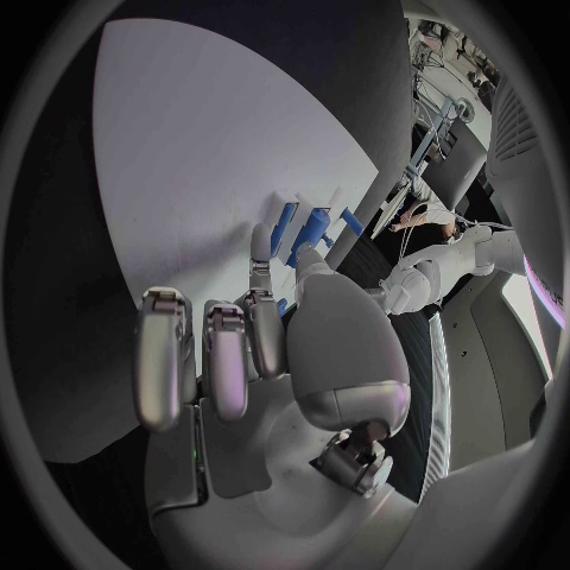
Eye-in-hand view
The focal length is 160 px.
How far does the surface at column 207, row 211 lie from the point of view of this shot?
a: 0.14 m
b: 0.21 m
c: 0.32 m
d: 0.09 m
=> d
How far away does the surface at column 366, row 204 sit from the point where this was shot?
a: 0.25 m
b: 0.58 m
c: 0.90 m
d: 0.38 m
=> d
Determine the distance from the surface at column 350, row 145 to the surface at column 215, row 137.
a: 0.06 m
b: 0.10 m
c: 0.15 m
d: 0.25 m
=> c
